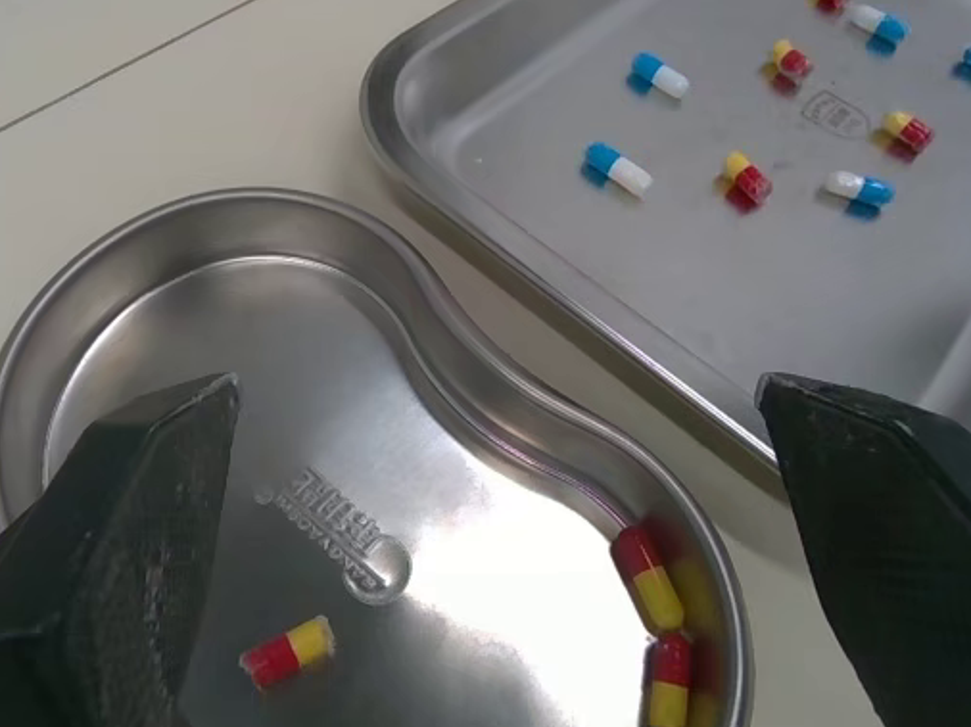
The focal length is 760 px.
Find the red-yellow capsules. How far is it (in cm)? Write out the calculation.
Pixel: (290, 647)
Edges: (250, 674), (332, 633)
Size in the image = √((332 - 250)² + (674 - 633)²) = 92 px
Actual size ≈ 1.8 cm
Depth = focal length × actual size / size in the image = 760 × 1.8 / 92 = 14.9 cm
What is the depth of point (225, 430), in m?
0.097
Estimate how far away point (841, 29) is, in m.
0.301
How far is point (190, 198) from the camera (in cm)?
19.4
